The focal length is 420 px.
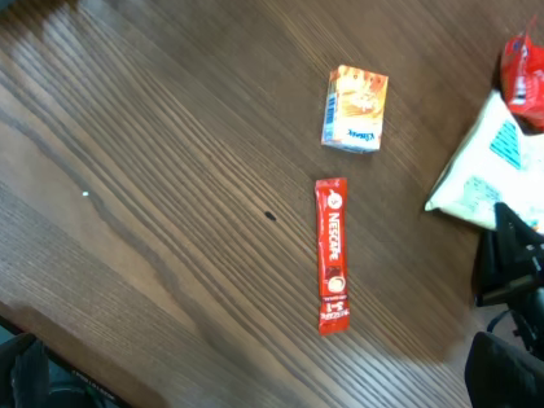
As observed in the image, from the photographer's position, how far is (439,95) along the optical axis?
46.5 centimetres

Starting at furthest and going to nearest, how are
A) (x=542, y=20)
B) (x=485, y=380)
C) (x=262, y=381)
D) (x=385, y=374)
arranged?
(x=542, y=20)
(x=385, y=374)
(x=262, y=381)
(x=485, y=380)

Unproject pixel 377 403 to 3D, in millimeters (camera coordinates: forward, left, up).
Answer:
(455, -114, -216)

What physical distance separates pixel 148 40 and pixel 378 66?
0.231m

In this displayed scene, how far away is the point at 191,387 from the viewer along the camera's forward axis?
1.273ft

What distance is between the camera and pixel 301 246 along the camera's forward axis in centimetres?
41.8

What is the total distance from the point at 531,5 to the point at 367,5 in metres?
0.222

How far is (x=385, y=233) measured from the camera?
44.9 cm

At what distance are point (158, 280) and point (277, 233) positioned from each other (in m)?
0.120

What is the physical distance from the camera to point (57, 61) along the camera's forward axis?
34.1cm

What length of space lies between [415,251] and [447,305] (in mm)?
77

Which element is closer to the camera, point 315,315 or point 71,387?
point 71,387

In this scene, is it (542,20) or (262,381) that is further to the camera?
(542,20)

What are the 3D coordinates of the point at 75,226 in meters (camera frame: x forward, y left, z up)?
(0.350, 0.167, -0.019)

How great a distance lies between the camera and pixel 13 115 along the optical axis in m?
0.332

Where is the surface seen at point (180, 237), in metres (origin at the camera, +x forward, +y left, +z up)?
(0.380, 0.083, -0.031)

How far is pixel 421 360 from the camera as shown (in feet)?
1.546

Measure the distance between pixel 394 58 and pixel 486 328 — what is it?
32.7cm

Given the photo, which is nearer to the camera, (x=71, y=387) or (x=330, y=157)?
(x=71, y=387)

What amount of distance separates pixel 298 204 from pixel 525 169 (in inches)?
10.13

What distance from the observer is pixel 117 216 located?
36.1 cm

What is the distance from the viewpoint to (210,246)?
38.9cm

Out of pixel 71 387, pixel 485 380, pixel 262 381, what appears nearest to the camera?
pixel 485 380
